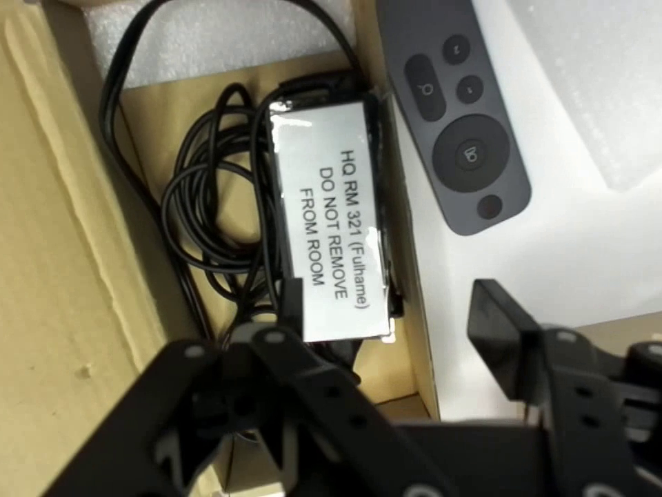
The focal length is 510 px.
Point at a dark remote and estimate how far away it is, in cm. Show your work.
Location: (441, 73)
Opposite edges: (407, 123), (499, 93)
Span in pixels = √((499 - 407)² + (123 - 93)²) = 97 px
Physical span ≈ 4.6 cm
Distance from the camera = focal length × physical span / span in pixels = 510 × 4.6 / 97 = 24.2 cm
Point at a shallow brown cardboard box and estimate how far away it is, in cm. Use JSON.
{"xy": [15, 313], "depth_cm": 20.2}
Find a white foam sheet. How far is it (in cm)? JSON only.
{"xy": [208, 36], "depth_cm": 22.7}
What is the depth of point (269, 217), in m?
0.24
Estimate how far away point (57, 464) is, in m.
0.22
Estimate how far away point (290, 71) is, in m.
0.23
